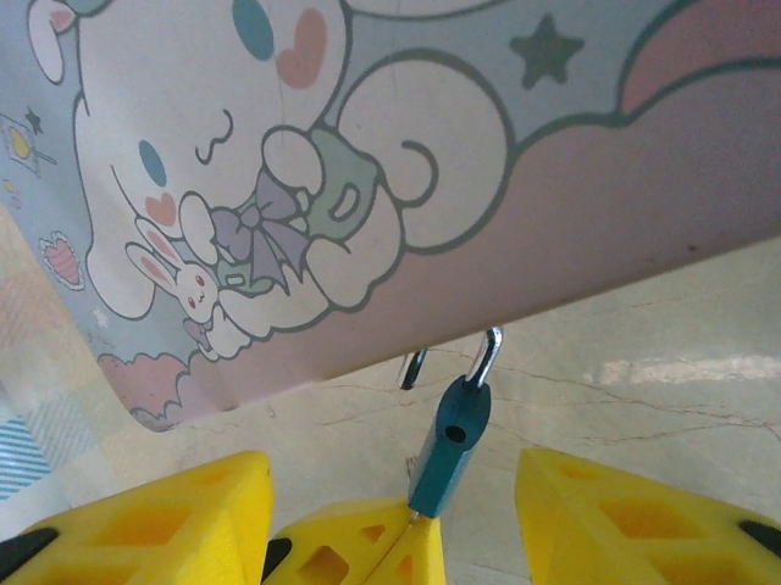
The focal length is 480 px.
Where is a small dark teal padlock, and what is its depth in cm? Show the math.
Location: (459, 423)
Endpoints: (437, 412), (484, 431)
Size in the image = sqrt((484 - 437)**2 + (431 - 412)**2) = 51 px
Real size ~ 1.0 cm
Distance from the camera = focal length * real size / size in the image = 480 * 1.0 / 51 = 9.4 cm
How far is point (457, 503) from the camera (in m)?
0.181
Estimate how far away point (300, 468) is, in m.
0.237
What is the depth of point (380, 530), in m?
0.124
